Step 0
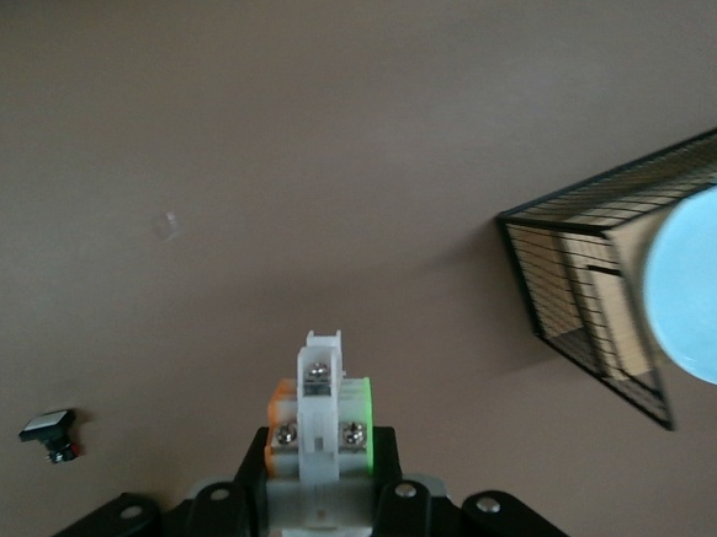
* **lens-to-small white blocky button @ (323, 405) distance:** 0.13 meters
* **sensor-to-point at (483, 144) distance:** 0.54 meters
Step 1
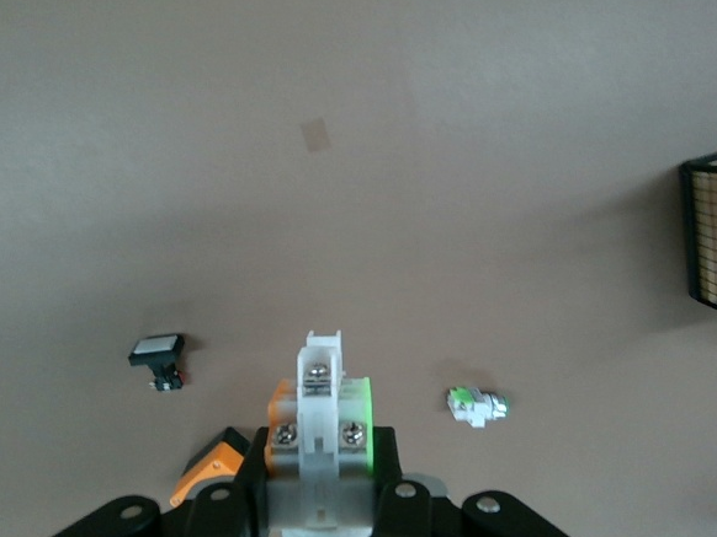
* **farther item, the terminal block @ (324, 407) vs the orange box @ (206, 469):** The orange box
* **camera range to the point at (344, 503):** 0.13 meters
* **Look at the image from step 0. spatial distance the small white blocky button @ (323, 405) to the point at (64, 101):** 0.55 meters
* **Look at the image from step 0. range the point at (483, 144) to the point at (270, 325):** 0.32 meters
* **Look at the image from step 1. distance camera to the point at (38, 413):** 0.54 meters
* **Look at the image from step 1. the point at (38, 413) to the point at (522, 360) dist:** 0.56 meters
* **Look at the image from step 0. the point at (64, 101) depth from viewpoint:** 0.53 meters
